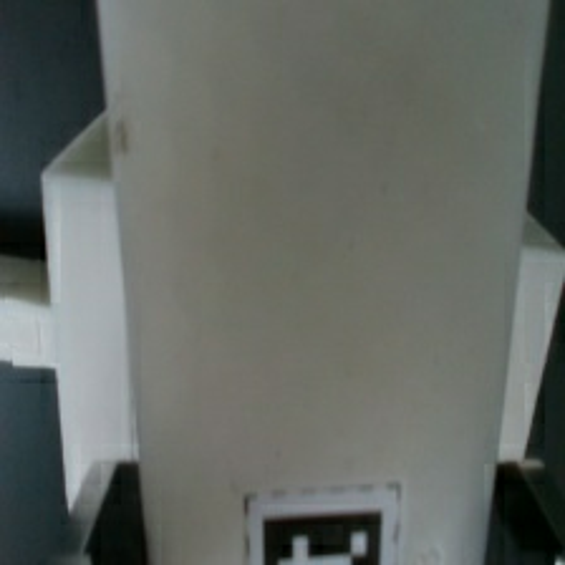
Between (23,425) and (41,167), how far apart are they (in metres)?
0.10

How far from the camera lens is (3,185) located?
0.717 feet

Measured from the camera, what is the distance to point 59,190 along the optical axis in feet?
0.29

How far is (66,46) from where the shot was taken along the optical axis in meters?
0.20

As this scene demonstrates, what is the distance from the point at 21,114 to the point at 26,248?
0.04 m

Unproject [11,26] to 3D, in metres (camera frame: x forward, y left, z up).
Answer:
(0.201, 0.139, 0.072)

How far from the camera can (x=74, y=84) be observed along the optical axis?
0.21 m

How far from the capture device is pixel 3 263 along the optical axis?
0.715 ft

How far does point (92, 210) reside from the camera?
0.299ft

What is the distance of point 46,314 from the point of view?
20.8 cm

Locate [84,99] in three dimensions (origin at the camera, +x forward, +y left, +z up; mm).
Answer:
(210, 106, 53)

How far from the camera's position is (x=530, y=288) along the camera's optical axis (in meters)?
0.09

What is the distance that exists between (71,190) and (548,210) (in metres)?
0.25

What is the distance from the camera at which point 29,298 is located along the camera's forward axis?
20.7cm

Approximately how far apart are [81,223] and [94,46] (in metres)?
0.14

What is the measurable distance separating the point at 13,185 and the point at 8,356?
53mm

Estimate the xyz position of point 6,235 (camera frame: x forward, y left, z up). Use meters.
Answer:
(0.225, 0.158, 0.013)
